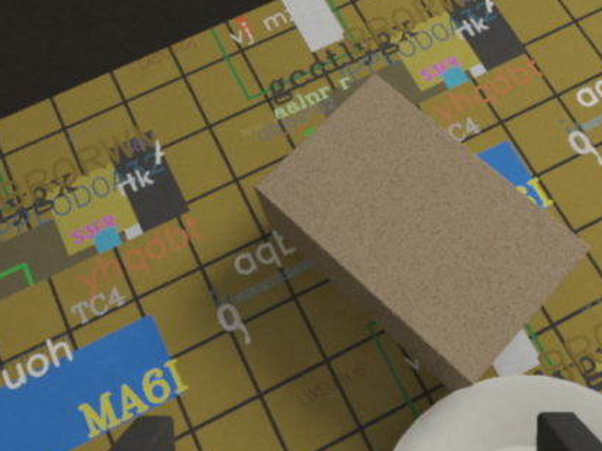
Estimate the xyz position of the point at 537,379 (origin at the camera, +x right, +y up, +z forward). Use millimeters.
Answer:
(126, -82, 292)

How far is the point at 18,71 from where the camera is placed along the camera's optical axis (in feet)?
2.568

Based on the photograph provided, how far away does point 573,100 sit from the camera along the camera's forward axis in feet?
1.190

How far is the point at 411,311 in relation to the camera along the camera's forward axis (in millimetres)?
269

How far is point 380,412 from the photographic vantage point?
310mm

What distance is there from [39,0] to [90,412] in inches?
22.06

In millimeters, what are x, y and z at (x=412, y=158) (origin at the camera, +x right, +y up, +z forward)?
(58, 34, 295)

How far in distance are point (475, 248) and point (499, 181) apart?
38mm

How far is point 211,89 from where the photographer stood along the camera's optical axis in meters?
0.385

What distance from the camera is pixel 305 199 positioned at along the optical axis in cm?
29.2

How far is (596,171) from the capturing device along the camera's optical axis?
0.346m

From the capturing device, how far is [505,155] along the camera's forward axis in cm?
35.4

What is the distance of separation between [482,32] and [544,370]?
0.734 feet

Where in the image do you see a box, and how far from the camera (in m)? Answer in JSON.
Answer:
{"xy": [418, 232], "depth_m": 0.282}
